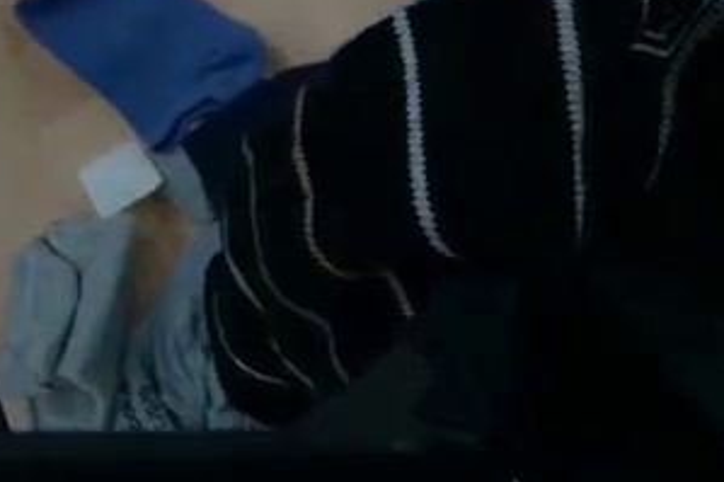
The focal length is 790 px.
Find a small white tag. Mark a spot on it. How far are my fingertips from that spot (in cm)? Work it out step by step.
Where the fingertips would meet: pixel (545, 268), depth ≈ 10.9 cm
Small white tag: pixel (117, 178), depth ≈ 42.5 cm
Forward = object depth - fingertip depth = 42.5 - 10.9 = 31.6 cm
Right of the fingertips ≈ -20.1 cm
Down from the fingertips ≈ 0.5 cm
Total distance = √(forward² + right² + down²) = √(31.6² + (-20.1)² + 0.5²) = 37.5 cm
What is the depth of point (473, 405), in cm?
6.2
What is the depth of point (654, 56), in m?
0.104
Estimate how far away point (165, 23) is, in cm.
43.8
